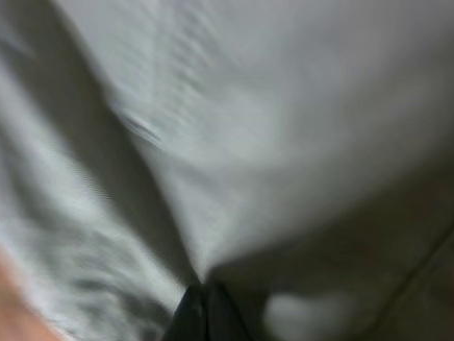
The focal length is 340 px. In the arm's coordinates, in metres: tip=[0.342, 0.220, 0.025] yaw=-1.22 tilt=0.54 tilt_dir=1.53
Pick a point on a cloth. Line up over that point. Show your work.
Cloth: at (272, 146)
Spot straight below the gripper: (250, 260)
Gap right in the image ≈ 0.006 m
Gap up in the image ≈ 0.043 m
Image right, in the arm's axes = (cos(yaw), sin(yaw)) = (cos(-1.22), sin(-1.22)) = (0.344, -0.939)
Image up, in the arm's axes = (-sin(yaw), cos(yaw)) = (0.939, 0.344)
Move = gap right × image right + gap up × image up = 0.006 × (0.344, -0.939) + 0.043 × (0.939, 0.344) = (0.042, 0.009) m
Target = tip + move = (0.342, 0.220) + (0.042, 0.009) = (0.384, 0.229) m
Distance to move = √(0.042² + 0.009²) = 0.043 m
Lined up before moving (within 0.02 m)? 0.043 ≥ 0.02, so no
